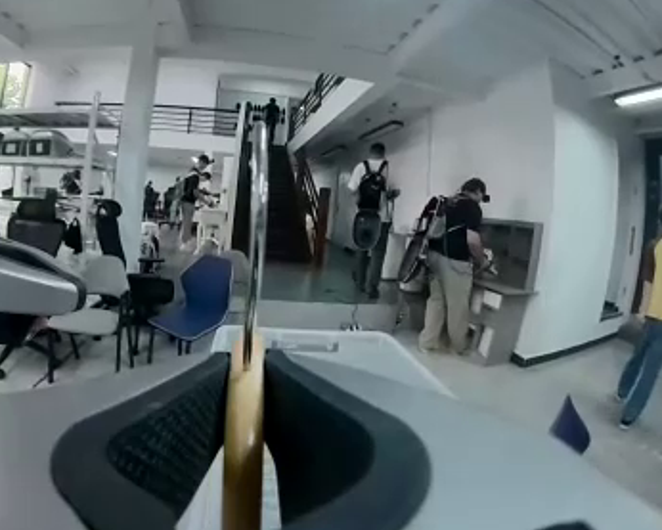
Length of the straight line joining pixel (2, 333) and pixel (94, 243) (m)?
2.287 m

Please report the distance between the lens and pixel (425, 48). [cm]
210.5 cm

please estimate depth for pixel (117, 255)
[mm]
1945 mm

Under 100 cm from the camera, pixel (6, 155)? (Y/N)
N

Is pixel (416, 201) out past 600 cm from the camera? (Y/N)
N

